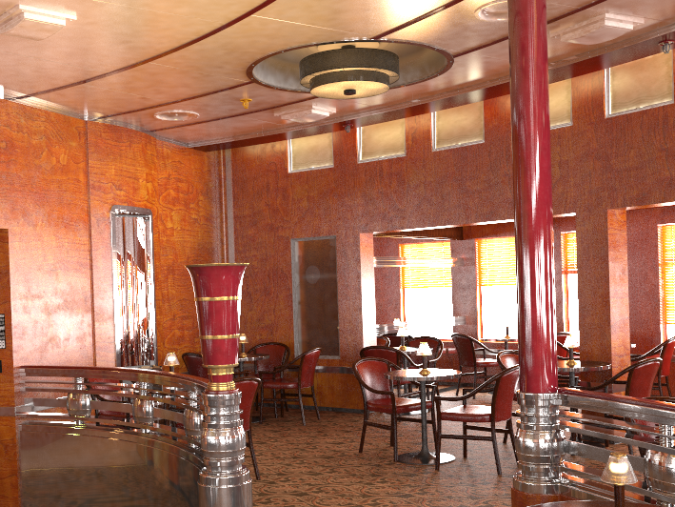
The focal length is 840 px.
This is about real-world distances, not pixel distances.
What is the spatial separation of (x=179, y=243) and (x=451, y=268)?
393 centimetres

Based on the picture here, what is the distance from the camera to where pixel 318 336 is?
10.00 meters

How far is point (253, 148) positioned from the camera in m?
10.5

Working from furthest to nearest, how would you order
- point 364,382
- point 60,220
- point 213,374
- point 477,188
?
point 477,188, point 60,220, point 364,382, point 213,374

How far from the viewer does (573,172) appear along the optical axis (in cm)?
782

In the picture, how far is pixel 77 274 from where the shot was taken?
25.9 ft

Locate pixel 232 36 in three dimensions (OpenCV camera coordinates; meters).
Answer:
(-0.72, -1.49, 5.86)

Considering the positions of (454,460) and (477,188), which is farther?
(477,188)

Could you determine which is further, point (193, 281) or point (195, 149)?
point (195, 149)

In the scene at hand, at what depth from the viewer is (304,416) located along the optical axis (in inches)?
350

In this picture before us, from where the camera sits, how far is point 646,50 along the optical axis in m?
6.60

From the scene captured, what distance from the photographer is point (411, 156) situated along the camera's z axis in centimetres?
920

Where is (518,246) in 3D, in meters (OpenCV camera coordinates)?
(0.99, -0.04, 4.70)

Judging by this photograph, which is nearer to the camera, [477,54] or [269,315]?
[477,54]

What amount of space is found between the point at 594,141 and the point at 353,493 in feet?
12.6

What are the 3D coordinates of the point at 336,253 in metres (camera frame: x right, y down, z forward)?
(-0.01, 0.00, 9.83)

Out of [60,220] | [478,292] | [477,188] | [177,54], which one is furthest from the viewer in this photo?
[478,292]

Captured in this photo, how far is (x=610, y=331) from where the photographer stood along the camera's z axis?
7.50 metres

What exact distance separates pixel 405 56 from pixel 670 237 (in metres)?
4.49

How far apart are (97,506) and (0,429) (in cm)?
116

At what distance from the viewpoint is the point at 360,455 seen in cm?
724

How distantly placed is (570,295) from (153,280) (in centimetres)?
538

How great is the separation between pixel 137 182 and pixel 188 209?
48.6 inches
